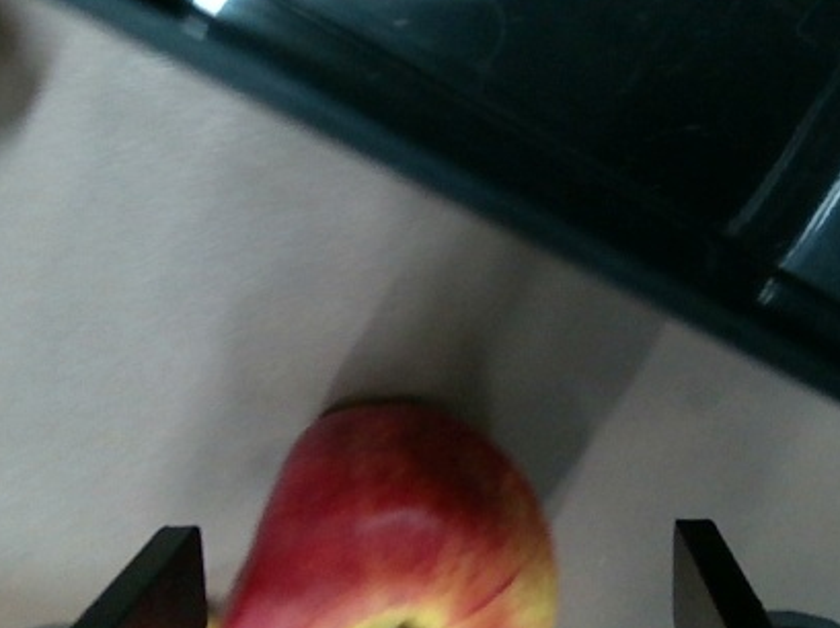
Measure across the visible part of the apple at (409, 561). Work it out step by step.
Real size ≈ 6.1 cm
Edges: (247, 561), (555, 561)
Apparent size = 555 - 247 = 308 px
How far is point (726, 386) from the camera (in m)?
0.208
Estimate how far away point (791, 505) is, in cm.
21.9
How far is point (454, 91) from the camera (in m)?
0.180
